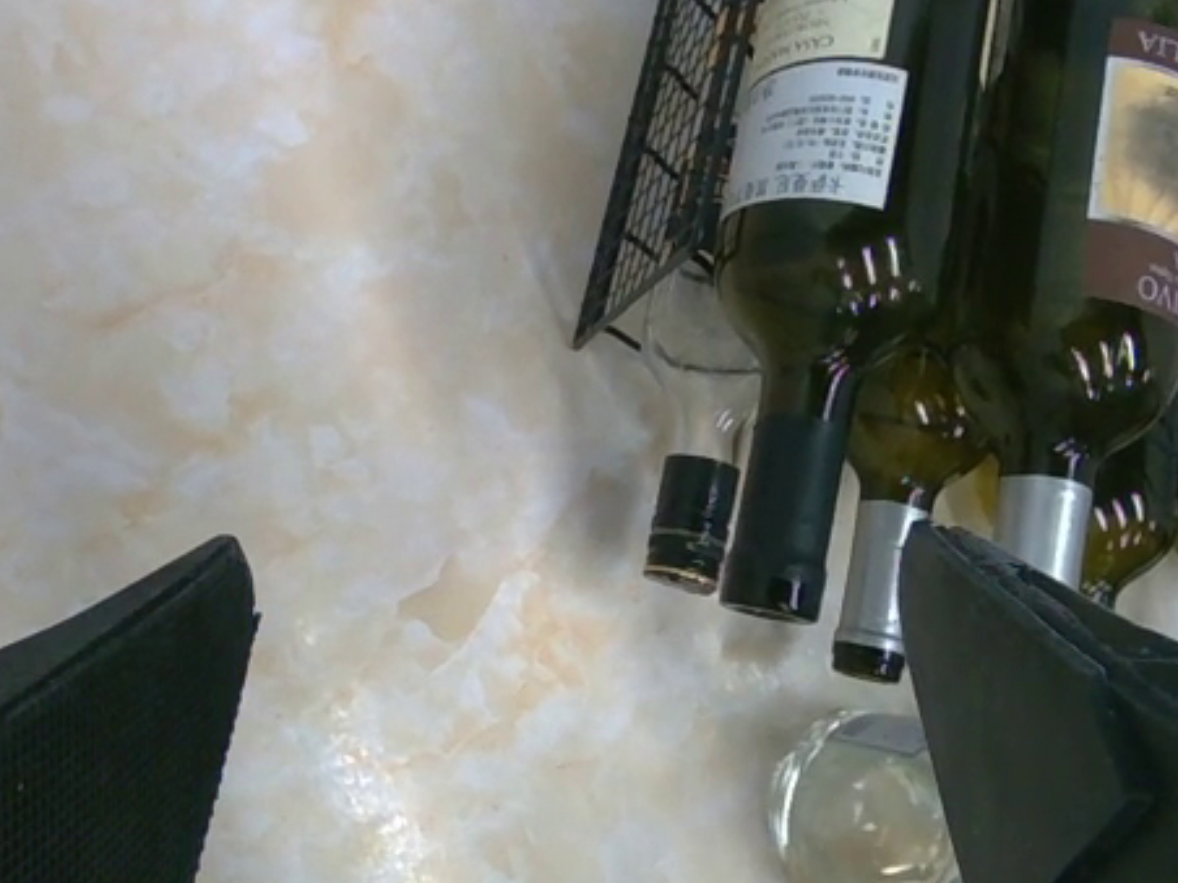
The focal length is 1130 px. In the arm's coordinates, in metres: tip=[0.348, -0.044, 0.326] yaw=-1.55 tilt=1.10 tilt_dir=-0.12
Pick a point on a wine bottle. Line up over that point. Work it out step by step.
Wine bottle: at (850, 149)
Where the gripper would land: (376, 621)
Gap right in the picture ≈ 0.113 m
Gap up in the picture ≈ 0.132 m
Picture right, in the arm's axes = (cos(yaw), sin(yaw)) = (cos(-1.55), sin(-1.55)) = (0.021, -1.000)
Picture up, in the arm's axes = (-sin(yaw), cos(yaw)) = (1.000, 0.021)
Move = gap right × picture right + gap up × picture up = 0.113 × (0.021, -1.000) + 0.132 × (1.000, 0.021) = (0.134, -0.110) m
Target = tip + move = (0.348, -0.044) + (0.134, -0.110) = (0.482, -0.154) m
Length of the move = √(0.134² + (-0.110)²) = 0.173 m
Lined up already (within 0.02 m)? 0.173 ≥ 0.02, so no
